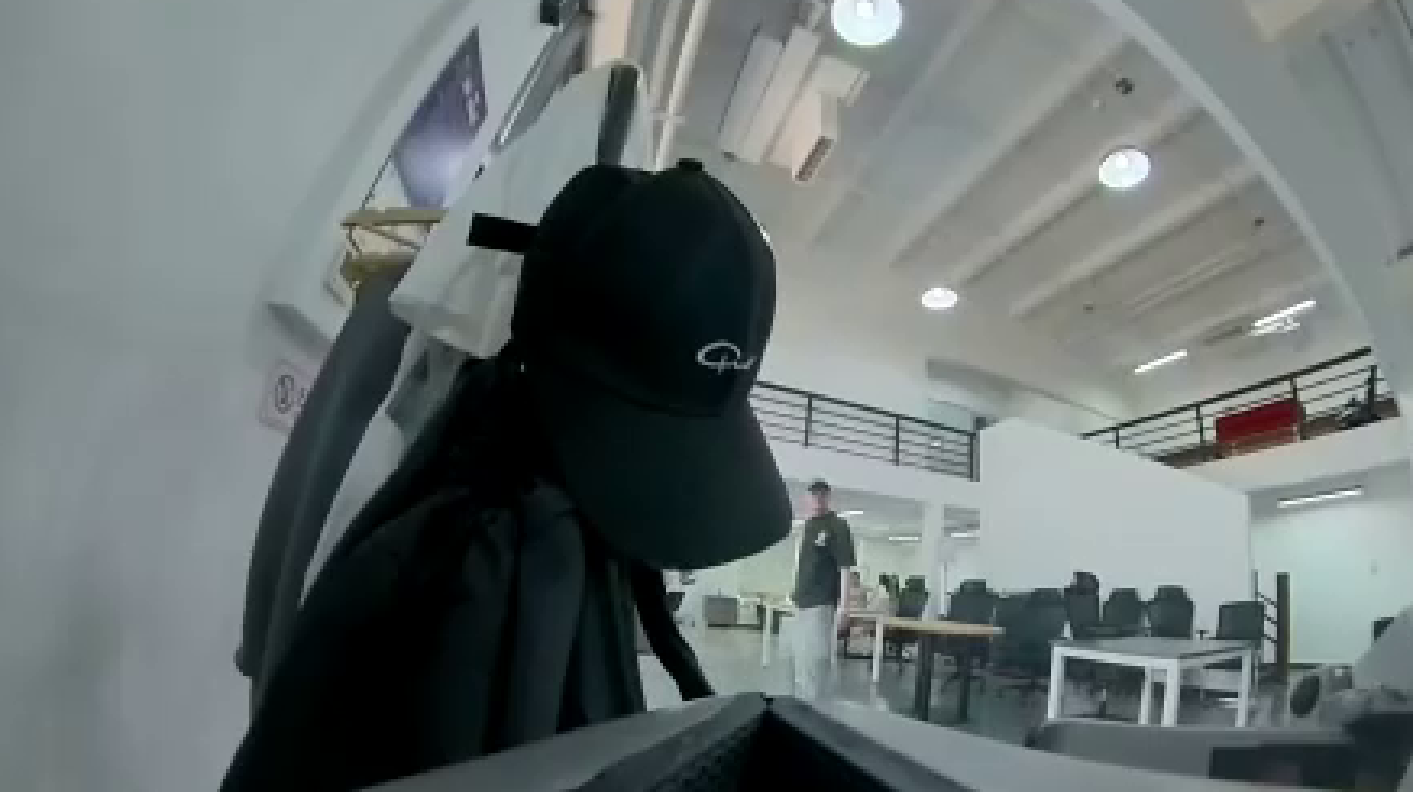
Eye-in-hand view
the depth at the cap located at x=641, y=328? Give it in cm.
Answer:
22.8 cm
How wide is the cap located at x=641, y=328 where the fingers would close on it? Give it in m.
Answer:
0.120 m
